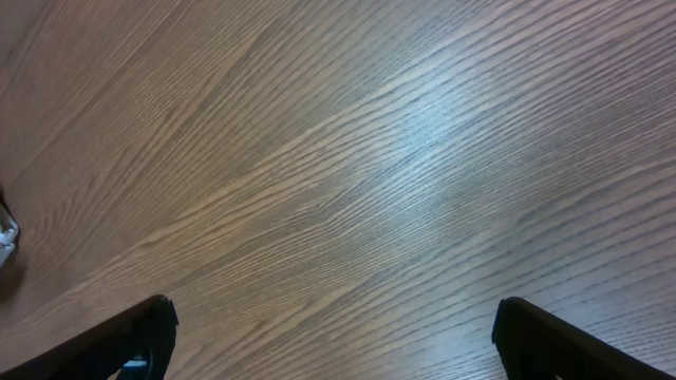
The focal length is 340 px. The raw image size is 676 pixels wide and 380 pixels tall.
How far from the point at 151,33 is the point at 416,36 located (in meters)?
0.33

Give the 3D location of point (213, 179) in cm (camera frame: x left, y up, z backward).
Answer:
(14.6, 1.0, -41.2)

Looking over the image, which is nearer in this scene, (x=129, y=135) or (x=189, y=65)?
(x=189, y=65)

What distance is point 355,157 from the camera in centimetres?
34.2

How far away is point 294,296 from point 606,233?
0.30m

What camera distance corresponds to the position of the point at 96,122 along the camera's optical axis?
482 mm

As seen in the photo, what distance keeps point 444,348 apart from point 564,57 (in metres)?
0.28

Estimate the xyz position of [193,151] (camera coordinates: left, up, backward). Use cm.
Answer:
(17.3, 4.6, -42.0)

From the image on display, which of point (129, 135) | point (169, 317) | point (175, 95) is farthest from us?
point (129, 135)

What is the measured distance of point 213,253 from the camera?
42.5 cm

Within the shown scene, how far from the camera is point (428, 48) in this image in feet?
1.00

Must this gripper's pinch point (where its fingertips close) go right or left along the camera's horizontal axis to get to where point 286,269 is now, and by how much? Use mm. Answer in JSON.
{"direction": "left", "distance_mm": 54}

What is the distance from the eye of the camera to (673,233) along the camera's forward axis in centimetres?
25.3

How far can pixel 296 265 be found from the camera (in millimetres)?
381

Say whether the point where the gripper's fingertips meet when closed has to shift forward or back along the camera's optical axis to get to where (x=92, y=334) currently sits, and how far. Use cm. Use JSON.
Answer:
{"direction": "back", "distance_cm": 2.7}

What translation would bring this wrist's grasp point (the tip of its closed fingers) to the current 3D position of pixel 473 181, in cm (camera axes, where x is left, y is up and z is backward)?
(-12.3, 4.2, -20.8)

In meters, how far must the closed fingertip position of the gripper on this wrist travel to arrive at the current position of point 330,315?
0.29

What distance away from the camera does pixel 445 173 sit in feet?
1.02

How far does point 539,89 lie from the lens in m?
0.28

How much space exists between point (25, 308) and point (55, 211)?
0.699ft

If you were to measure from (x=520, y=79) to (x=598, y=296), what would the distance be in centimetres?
18.7

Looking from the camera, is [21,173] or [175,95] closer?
[175,95]

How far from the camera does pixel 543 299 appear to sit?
29.1cm

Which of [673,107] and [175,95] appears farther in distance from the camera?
[175,95]

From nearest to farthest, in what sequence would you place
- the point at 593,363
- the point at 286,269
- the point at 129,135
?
the point at 593,363 < the point at 286,269 < the point at 129,135

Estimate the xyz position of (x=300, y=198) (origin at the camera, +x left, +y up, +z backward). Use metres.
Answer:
(0.037, -0.011, -0.370)

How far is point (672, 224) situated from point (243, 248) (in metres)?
0.39
